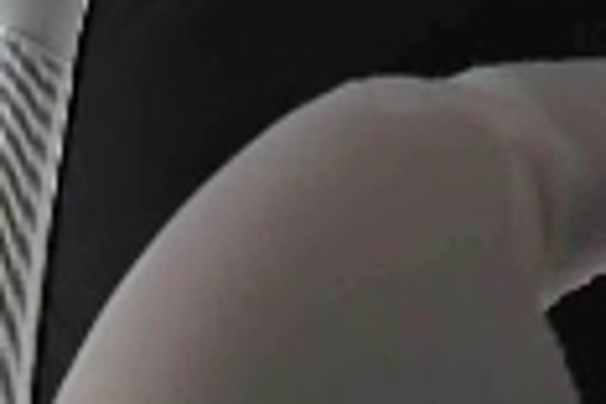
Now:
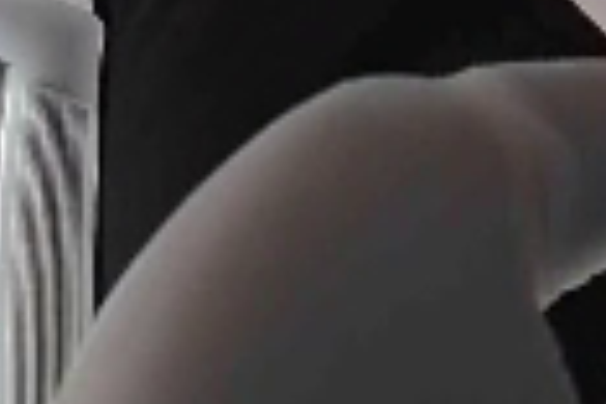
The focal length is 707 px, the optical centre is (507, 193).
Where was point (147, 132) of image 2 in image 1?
[130, 97]
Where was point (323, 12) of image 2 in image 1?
[334, 30]
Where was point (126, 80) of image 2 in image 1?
[108, 43]
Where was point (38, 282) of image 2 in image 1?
out of view
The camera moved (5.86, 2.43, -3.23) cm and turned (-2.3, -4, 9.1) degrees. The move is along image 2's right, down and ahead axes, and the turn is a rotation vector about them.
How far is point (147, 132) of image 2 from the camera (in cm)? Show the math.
Match in image 1: (130, 97)
Lens distortion: too large to triangulate
Estimated depth ≈ 120.8 cm
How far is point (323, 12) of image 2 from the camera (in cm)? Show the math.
Match in image 1: (334, 30)
Lens distortion: too large to triangulate
Estimated depth ≈ 88.3 cm
